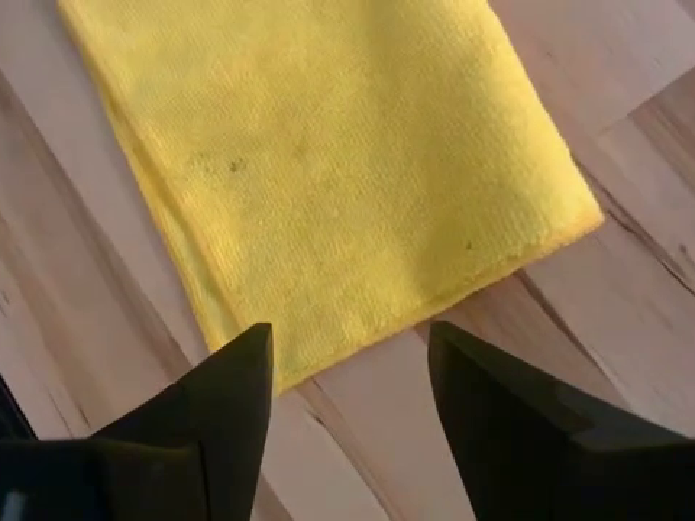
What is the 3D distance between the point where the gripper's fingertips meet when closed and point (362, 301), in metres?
0.065

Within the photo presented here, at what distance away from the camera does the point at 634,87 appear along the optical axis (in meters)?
0.161

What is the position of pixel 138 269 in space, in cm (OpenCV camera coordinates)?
(-9.3, 0.4, 20.0)

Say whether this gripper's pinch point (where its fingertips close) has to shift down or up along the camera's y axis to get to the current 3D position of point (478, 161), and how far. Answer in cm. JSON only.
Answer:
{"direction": "up", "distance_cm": 5.2}

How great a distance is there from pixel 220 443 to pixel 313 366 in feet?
0.389

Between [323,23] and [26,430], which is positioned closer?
[323,23]

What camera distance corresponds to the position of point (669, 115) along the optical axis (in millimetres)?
159

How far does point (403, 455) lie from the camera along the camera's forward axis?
0.179 m

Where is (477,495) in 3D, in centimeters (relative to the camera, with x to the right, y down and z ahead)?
(2.3, 4.2, 8.4)

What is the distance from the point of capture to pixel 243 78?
0.186 metres

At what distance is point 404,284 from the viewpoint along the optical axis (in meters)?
0.172

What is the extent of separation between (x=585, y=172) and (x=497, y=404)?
11.7 centimetres

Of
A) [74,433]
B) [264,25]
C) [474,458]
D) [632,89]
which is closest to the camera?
[474,458]

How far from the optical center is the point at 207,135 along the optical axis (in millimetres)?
189

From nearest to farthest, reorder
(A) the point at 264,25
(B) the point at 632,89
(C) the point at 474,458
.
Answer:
(C) the point at 474,458, (B) the point at 632,89, (A) the point at 264,25

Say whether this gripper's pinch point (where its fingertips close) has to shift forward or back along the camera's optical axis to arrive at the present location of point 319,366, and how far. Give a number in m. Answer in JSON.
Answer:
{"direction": "forward", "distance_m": 0.070}

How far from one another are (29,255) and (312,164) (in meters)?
0.146

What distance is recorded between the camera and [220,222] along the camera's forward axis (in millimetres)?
189

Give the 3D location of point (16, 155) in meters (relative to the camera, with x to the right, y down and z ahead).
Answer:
(-0.159, -0.051, 0.212)

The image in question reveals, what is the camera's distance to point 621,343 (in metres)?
0.164

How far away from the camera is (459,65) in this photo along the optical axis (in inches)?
6.25

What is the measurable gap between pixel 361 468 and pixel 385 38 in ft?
0.535

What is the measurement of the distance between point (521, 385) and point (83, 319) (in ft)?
0.655

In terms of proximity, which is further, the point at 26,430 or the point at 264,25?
the point at 26,430

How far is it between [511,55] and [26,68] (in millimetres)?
213

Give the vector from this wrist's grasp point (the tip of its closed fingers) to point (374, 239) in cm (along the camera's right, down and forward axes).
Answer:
(0.8, -2.7, 6.7)

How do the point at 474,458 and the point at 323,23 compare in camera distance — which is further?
the point at 323,23
